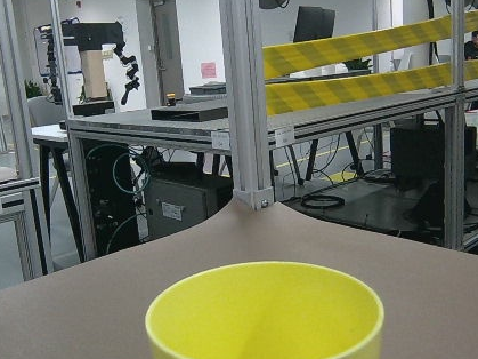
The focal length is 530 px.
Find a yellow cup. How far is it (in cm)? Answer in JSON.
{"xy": [266, 346], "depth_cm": 22.5}
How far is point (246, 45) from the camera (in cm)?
55.4
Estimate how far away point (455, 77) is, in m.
2.146
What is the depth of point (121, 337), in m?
0.352
